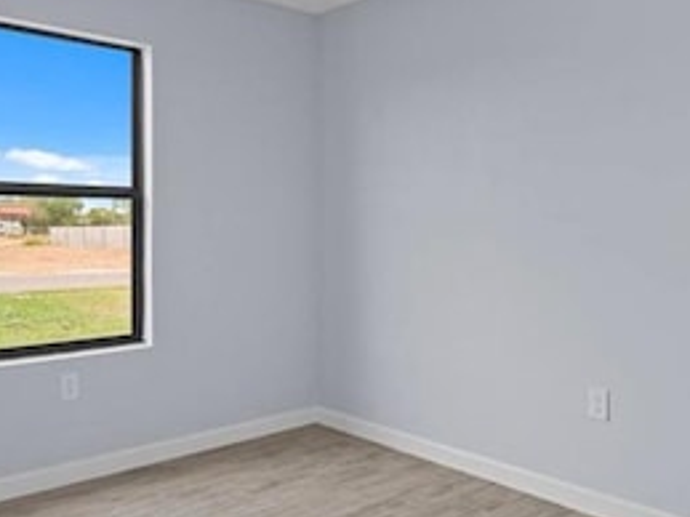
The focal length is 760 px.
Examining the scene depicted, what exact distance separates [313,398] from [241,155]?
1566mm

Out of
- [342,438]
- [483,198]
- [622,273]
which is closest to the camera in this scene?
[622,273]

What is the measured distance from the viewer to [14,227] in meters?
3.69

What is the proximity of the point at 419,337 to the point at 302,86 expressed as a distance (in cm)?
170

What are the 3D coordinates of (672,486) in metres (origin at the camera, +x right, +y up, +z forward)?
(1.31, -0.90, 3.03)

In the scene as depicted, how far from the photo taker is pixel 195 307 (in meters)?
4.19

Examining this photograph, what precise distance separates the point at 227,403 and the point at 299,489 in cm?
89

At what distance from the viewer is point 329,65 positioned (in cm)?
464

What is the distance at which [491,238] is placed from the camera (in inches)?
146

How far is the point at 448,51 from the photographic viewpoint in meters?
3.87

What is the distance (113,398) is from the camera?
388 cm

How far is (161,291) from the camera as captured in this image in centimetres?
406

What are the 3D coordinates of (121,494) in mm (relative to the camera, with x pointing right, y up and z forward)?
(-1024, -1078, 3576)

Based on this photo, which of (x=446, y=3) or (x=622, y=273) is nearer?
(x=622, y=273)

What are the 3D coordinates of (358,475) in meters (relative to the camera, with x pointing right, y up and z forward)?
(0.07, -1.07, 3.80)

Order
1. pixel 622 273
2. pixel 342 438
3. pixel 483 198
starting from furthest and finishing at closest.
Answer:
1. pixel 342 438
2. pixel 483 198
3. pixel 622 273

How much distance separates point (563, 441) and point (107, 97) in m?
2.84

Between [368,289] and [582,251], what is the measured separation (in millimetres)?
1448

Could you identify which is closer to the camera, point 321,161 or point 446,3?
point 446,3

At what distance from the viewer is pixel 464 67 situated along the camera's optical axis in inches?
149

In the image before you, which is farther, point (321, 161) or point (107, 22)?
point (321, 161)

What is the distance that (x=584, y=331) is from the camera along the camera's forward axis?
3.31 meters

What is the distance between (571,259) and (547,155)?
1.61 feet
